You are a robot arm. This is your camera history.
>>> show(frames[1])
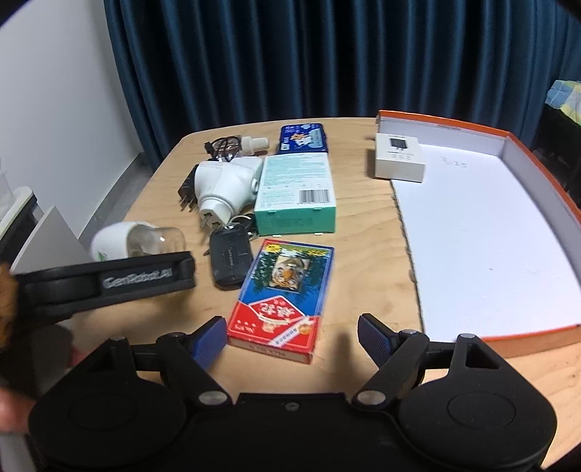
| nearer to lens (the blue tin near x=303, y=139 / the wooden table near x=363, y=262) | the wooden table |
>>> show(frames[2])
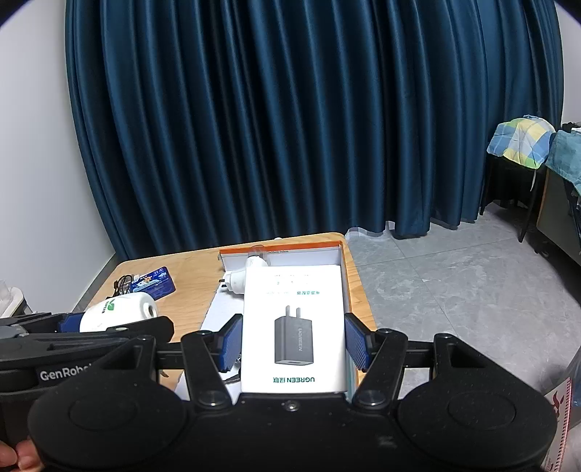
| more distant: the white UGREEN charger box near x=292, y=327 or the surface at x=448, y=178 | the surface at x=448, y=178 |
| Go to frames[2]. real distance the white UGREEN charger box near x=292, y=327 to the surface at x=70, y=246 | 128.4 cm |
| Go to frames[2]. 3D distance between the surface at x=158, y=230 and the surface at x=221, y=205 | 30.1 cm |
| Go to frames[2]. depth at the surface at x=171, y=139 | 88.6 cm |
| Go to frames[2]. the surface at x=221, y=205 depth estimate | 106.9 cm |
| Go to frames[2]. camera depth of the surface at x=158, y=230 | 106.5 cm |
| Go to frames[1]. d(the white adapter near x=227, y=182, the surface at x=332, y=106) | 75.4 cm |
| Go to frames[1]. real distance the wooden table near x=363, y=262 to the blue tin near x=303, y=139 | 15.2 cm |
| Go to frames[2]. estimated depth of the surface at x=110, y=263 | 118.6 cm |
